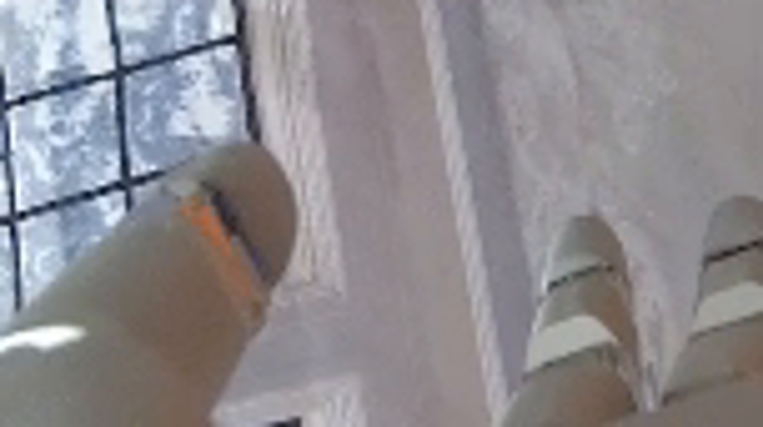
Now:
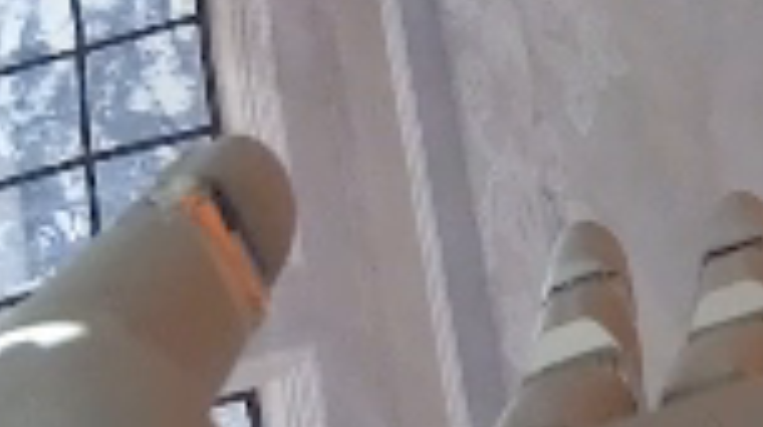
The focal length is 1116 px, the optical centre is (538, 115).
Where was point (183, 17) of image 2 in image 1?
[222, 37]
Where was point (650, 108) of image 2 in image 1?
[700, 125]
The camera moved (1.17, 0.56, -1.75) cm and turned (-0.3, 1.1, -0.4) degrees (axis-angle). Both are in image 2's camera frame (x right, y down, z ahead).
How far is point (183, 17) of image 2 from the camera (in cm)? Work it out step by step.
In image 1: (222, 37)
Lens distortion: small, but non-square pixels can throw off triangulation
Depth by eye ≈ 57.0 cm
